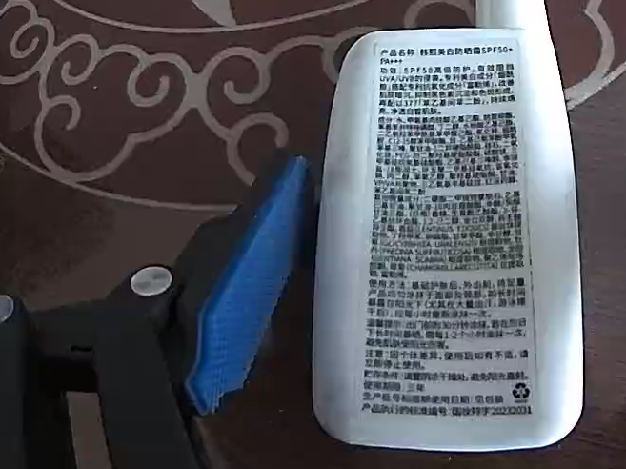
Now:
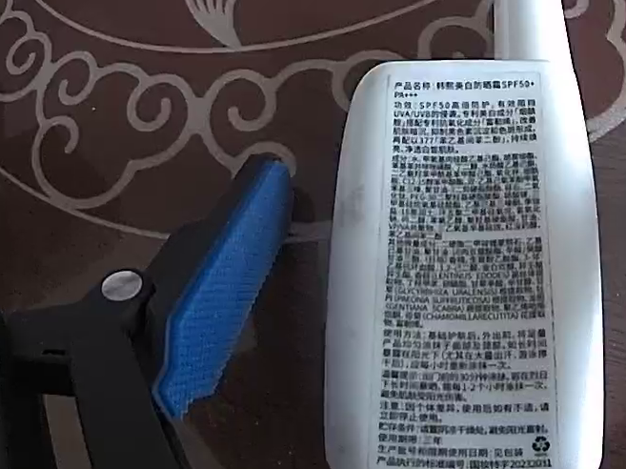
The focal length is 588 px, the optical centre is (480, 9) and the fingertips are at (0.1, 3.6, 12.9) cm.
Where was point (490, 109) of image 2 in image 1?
[470, 73]
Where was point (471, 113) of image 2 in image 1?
[452, 77]
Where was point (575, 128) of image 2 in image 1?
[554, 95]
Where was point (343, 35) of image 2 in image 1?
[333, 13]
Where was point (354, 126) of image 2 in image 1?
[343, 93]
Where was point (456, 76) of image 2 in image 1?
[439, 43]
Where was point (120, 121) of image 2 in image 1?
[120, 98]
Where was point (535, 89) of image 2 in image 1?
[513, 54]
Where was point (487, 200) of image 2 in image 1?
[468, 157]
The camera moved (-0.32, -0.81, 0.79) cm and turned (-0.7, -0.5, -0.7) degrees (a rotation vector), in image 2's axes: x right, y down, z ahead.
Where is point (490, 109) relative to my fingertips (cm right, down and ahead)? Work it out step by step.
Same point in image 1: (470, 73)
Lens distortion: small
With the camera's turn undone = (470, 73) rotated by (0.7, 0.5, 0.7) degrees = (474, 66)
Parallax in y = 66 - 109 = -43 px
Pixels from centre = 66 - 9 = 57 px
Depth = (focal length * move down - pixels from centre * move ahead) / parallax = (588 * (-0.81) - 57 * 0.79) / (-43) = (-476.28 - 45.03) / (-43) = -521.31 / (-43) = 12.1 cm
Right of the camera = (x - centre x) * depth / focal length = (490 - 480) * 12.1 / 588 = 0.2 cm
Down from the camera = (y - centre y) * depth / focal length = (109 - 9) * 12.1 / 588 = 2.1 cm
Offset = (right, down, depth) - fingertips = (0.2, 2.1, 12.1) - (0.1, 3.6, 12.9) = (0.1, -1.5, -0.8) cm
Is that point where the fingertips would close? maybe
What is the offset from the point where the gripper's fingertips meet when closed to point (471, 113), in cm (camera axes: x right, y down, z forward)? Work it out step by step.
Same point in image 1: (452, 77)
Lens distortion: small
With the camera's turn undone = (452, 77) rotated by (0.7, 0.5, 0.7) degrees = (456, 69)
Parallax in y = 69 - 113 = -44 px
Pixels from centre = 69 - 9 = 60 px
Depth = (focal length * move down - pixels from centre * move ahead) / parallax = (588 * (-0.81) - 60 * 0.79) / (-44) = (-476.28 - 47.4) / (-44) = -523.68 / (-44) = 11.9 cm
Right of the camera = (x - centre x) * depth / focal length = (471 - 480) * 11.9 / 588 = -0.2 cm
Down from the camera = (y - centre y) * depth / focal length = (113 - 9) * 11.9 / 588 = 2.1 cm
Offset = (right, down, depth) - fingertips = (-0.2, 2.1, 11.9) - (0.1, 3.6, 12.9) = (-0.3, -1.5, -1.0) cm
Is that point where the fingertips would close? maybe
